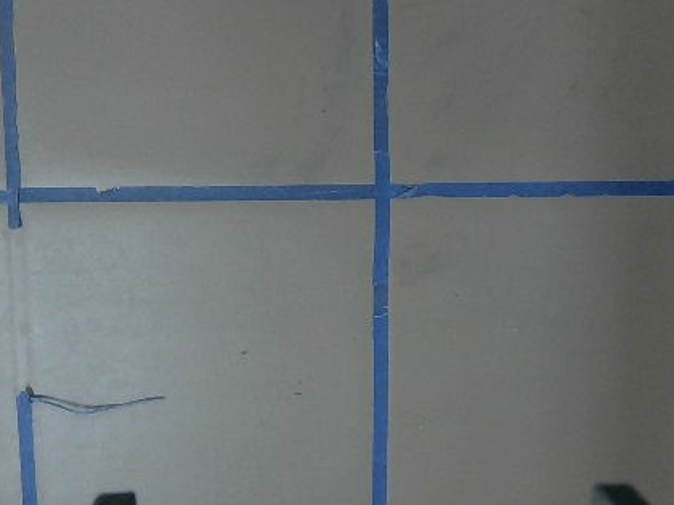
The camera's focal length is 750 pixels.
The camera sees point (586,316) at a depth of 51.2 centimeters.
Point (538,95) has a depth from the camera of 48.9 centimeters.
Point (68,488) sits 52.0 centimeters from the camera.
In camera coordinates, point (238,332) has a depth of 50.7 centimeters.
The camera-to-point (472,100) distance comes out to 48.9 centimeters.
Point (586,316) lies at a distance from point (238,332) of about 23.5 centimeters.
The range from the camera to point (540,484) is 52.9 centimeters.
